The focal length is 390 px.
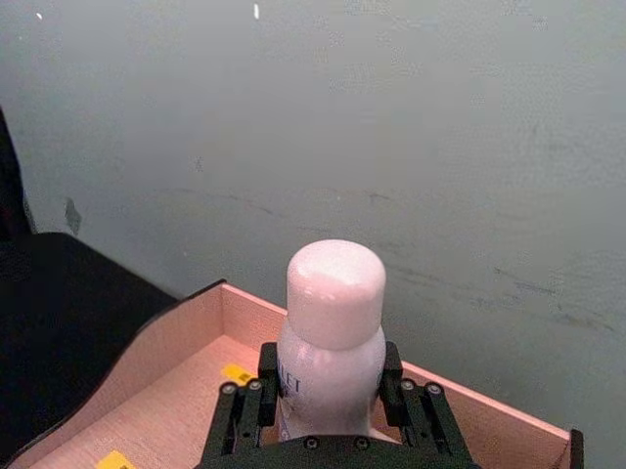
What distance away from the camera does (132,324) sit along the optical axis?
1.661ft

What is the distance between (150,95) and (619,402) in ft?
1.745

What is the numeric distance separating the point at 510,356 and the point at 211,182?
34.2cm

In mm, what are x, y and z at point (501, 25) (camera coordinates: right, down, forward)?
(116, -126, 231)

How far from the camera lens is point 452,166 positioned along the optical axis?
10.82 inches

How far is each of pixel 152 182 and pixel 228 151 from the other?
0.551 ft

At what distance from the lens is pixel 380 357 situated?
14.0cm

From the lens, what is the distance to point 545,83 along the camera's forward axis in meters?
0.227

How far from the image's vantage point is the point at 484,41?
238mm

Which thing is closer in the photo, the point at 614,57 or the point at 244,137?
the point at 614,57

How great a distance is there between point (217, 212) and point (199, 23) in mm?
198

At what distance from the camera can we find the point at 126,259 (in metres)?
0.643

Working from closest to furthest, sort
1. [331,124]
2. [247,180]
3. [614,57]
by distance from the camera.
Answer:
[614,57], [331,124], [247,180]

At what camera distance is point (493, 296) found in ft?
0.937

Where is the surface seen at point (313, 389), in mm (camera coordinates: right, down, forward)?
(1, 54, 133)

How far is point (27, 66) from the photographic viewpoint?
25.36 inches

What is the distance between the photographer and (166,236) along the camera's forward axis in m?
0.541

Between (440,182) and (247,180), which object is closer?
(440,182)

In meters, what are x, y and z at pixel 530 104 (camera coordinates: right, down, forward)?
(0.135, -0.080, 0.234)

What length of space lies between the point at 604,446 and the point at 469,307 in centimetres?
12.8

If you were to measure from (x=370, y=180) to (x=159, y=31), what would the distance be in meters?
0.295

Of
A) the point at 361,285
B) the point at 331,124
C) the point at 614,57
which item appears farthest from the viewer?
the point at 331,124

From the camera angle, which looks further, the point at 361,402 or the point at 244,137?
the point at 244,137
